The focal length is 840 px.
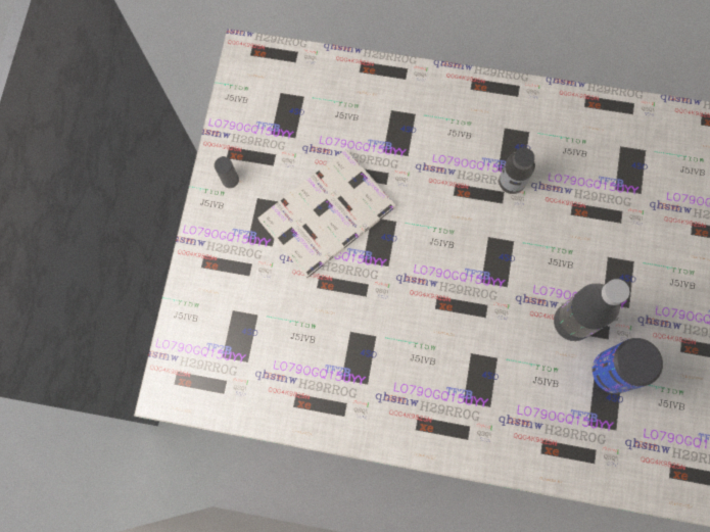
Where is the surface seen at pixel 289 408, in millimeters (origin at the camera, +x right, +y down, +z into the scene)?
(-98, 214, 1255)

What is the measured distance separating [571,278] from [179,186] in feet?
3.397

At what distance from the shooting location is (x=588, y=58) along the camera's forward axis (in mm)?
2393

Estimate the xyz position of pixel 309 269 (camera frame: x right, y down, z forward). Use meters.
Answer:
(-0.071, 0.005, 1.292)

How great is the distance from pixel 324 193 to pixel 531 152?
12.75 inches

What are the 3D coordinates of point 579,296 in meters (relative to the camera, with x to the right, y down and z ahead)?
(0.303, 0.041, 1.140)

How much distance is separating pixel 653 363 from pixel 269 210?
60.5cm

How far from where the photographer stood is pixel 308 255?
1297mm

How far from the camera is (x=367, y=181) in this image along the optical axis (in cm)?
132.4

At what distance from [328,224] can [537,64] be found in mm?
1321

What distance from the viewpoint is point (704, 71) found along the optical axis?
2.377 m

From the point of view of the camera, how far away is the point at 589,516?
2107 millimetres

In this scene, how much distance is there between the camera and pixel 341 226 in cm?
130.7

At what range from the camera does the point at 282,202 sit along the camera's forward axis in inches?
51.88

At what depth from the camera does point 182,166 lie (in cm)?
197.6

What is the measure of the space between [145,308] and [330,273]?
729mm

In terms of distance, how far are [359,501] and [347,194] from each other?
42.14 inches

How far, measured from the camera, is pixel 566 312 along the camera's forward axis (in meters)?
1.196
